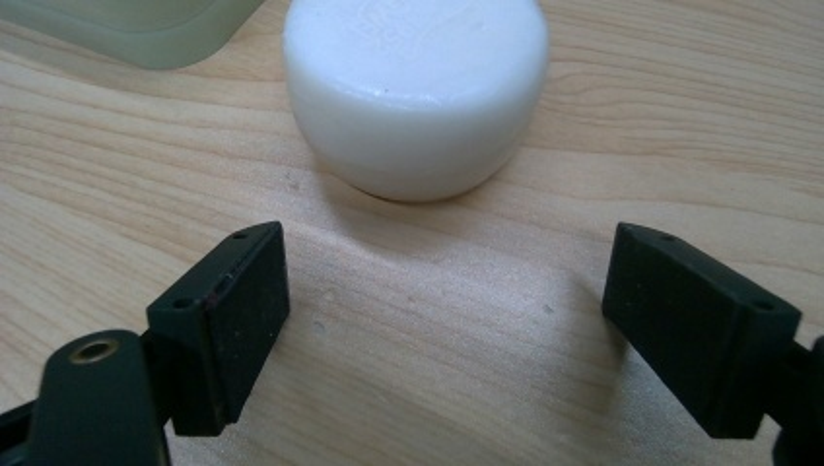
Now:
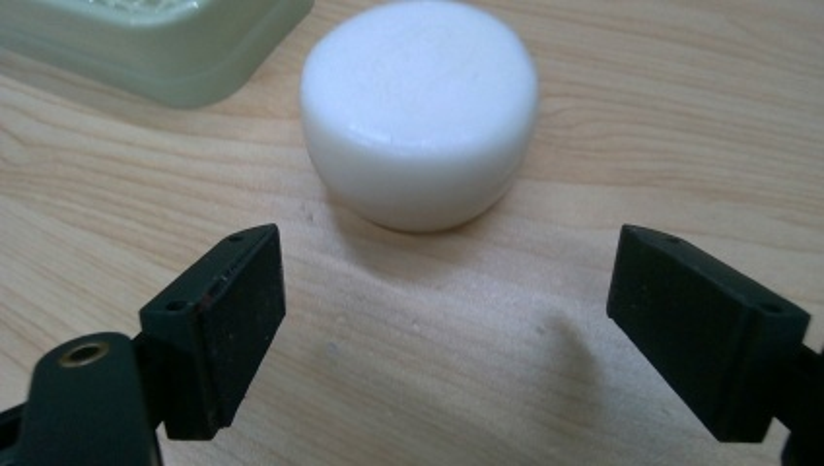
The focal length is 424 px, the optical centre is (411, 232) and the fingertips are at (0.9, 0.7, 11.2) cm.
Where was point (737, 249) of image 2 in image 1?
[757, 223]
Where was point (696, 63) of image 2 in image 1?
[711, 28]
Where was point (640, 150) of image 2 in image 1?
[652, 118]
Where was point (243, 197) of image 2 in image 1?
[222, 164]
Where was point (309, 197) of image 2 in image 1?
[295, 164]
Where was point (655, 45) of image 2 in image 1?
[668, 10]
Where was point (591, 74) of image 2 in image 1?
[600, 38]
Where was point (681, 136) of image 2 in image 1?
[695, 104]
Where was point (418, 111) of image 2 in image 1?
[416, 61]
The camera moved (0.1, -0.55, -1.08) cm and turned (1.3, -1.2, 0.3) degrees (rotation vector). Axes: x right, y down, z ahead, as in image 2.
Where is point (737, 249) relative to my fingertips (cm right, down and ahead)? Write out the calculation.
Match in image 1: (757, 223)
Lens distortion: small
With the camera's turn undone = (757, 223) rotated by (-1.3, 1.2, -0.3) degrees = (772, 231)
Disparity in x = 772 - 737 = 35 px
Pixels from centre = 772 - 411 = 361 px
Depth = (focal length * move right - pixels from centre * move ahead) / disparity = (424 * 0.1 - 361 * (-1.08)) / 35 = (42.4 - (-389.88)) / 35 = 432.28 / 35 = 12.4 cm
Right of the camera = (x - centre x) * depth / focal length = (737 - 411) * 12.4 / 424 = 9.5 cm
Down from the camera = (y - centre y) * depth / focal length = (249 - 232) * 12.4 / 424 = 0.5 cm
From the fingertips = (right, down, depth) - fingertips = (9.5, 0.5, 12.4) - (0.9, 0.7, 11.2) = (8.6, -0.2, 1.2) cm
If I closed now, would that point be between the fingertips? no
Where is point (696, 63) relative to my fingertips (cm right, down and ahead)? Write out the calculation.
Match in image 1: (711, 28)
Lens distortion: small
With the camera's turn undone = (711, 28) rotated by (-1.3, 1.2, -0.3) degrees = (720, 35)
Disparity in y = 35 - 63 = -28 px
Pixels from centre = 35 - 232 = -197 px
Depth = (focal length * move down - pixels from centre * move ahead) / disparity = (424 * (-0.55) - (-197) * (-1.08)) / (-28) = (-233.2 - 212.76) / (-28) = -445.96 / (-28) = 15.9 cm
Right of the camera = (x - centre x) * depth / focal length = (696 - 411) * 15.9 / 424 = 10.7 cm
Down from the camera = (y - centre y) * depth / focal length = (63 - 232) * 15.9 / 424 = -6.3 cm
From the fingertips = (right, down, depth) - fingertips = (10.7, -6.3, 15.9) - (0.9, 0.7, 11.2) = (9.8, -7.0, 4.7) cm
If I closed now, would that point be between the fingertips? no
